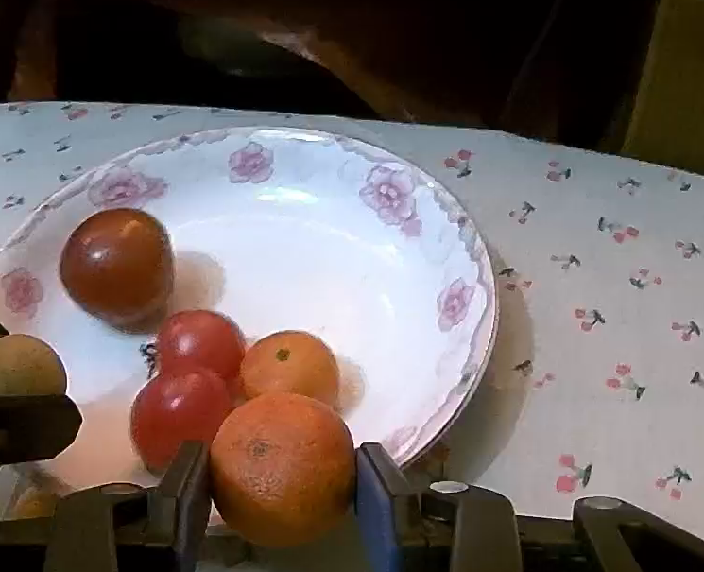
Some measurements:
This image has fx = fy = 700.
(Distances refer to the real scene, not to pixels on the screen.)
line length the spot at pixel (694, 362) to the spot at pixel (436, 329): 10.4 centimetres
greater camera distance (the spot at pixel (592, 198), the spot at pixel (692, 351)): the spot at pixel (592, 198)
camera range to the spot at pixel (694, 362): 24.4 centimetres
